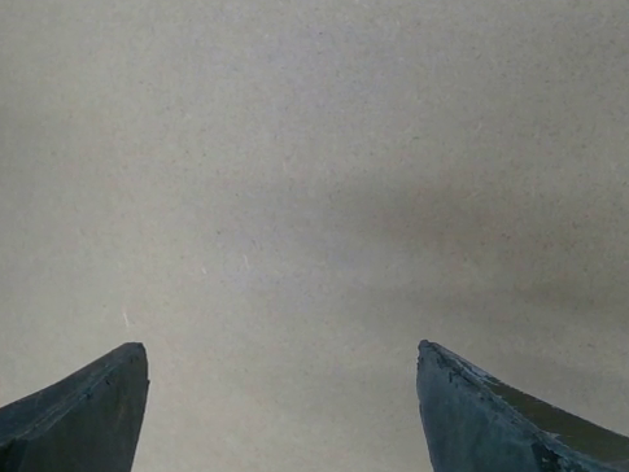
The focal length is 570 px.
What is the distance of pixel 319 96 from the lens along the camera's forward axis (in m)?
0.193

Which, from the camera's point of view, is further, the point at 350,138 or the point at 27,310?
the point at 27,310

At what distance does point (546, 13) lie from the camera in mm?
158

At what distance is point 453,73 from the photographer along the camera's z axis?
0.567 ft

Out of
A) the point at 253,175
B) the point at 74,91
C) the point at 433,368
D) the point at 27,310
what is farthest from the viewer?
the point at 27,310

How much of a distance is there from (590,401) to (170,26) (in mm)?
197

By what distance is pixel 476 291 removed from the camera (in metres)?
0.186

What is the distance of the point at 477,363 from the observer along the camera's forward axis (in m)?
0.192

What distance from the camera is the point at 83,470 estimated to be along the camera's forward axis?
0.096m

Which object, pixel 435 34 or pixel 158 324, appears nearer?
pixel 435 34

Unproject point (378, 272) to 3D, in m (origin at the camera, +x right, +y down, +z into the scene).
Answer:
(0.022, 0.013, 0.200)

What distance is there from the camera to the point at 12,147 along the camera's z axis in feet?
0.869

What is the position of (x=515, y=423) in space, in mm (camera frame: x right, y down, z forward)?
(31, 29, 87)

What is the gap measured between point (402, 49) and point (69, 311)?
203 mm

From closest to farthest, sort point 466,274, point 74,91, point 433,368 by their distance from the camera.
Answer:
point 433,368 → point 466,274 → point 74,91

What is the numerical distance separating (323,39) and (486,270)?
0.093 m

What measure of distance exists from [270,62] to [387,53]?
1.69 inches

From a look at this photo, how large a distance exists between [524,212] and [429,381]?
69 mm

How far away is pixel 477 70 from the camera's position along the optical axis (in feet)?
0.557

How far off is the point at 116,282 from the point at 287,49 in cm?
13.4

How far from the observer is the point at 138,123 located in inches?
9.04

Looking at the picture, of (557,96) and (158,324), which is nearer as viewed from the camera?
(557,96)

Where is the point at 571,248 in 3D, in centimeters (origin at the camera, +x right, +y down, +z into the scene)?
(7.6, 0.4, 17.0)
